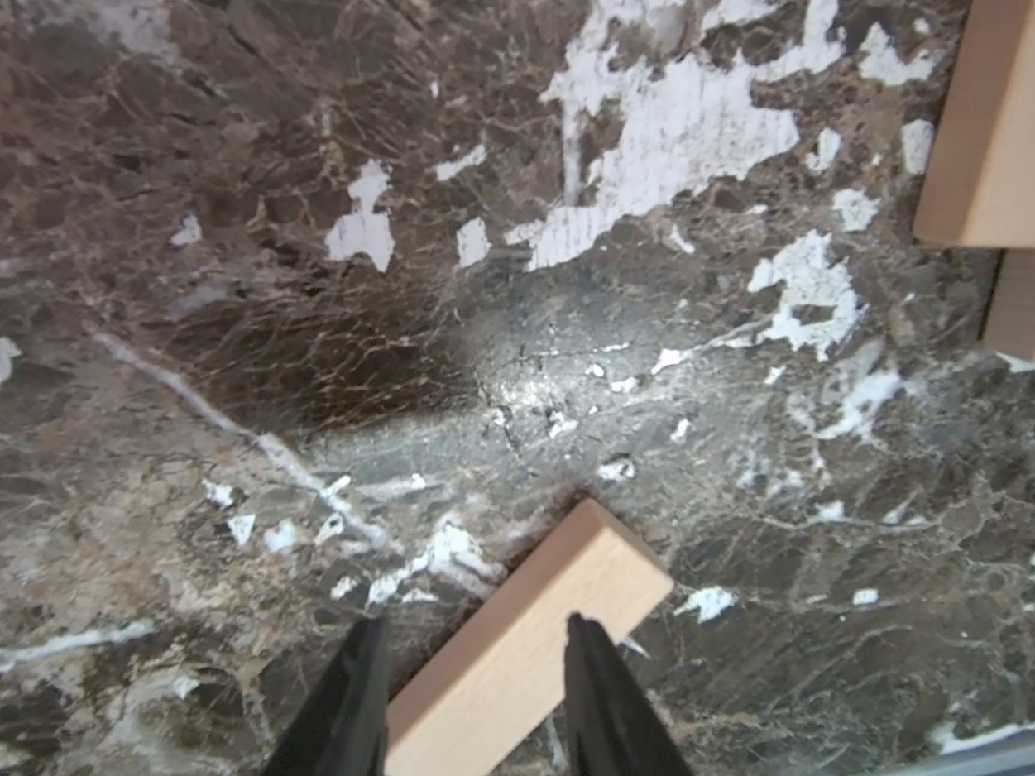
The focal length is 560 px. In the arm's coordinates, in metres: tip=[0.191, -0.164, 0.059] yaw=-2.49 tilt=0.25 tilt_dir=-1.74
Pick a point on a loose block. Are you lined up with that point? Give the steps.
Loose block: at (526, 658)
Going straight down, the gripper lands at: (444, 488)
Offset right in the picture ≈ 0.019 m
Offset up in the picture ≈ -0.041 m
Picture right, in the arm's axes = (cos(yaw), sin(yaw)) = (cos(-2.49), sin(-2.49)) = (-0.795, -0.606)
Picture up, in the arm's axes = (-sin(yaw), cos(yaw)) = (0.606, -0.795)
Move = offset right × picture right + offset up × picture up = 0.019 × (-0.795, -0.606) + (-0.041) × (0.606, -0.795) = (-0.040, 0.021) m
New position = tip + move = (0.191, -0.164) + (-0.040, 0.021) = (0.151, -0.143) m
Length of the move = √((-0.040)² + 0.021²) = 0.045 m
Lined up (within 0.02 m)? 0.045 ≥ 0.02, so no
